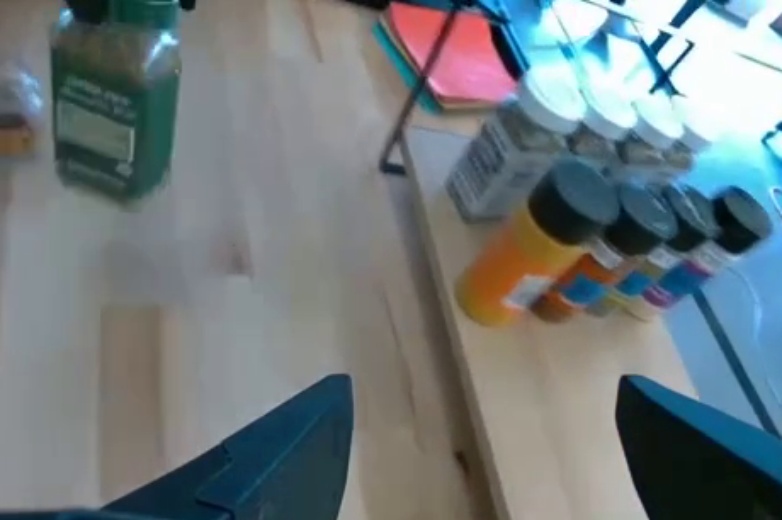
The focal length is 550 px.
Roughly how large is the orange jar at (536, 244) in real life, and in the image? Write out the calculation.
True size: about 11.6 cm
Edge pixels: (470, 317), (599, 175)
Size in pixels = sqrt((599 - 470)^2 + (317 - 175)^2) = 192 px
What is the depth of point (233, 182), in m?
0.388
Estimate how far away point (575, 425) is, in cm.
34.9
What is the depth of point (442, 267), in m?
0.371
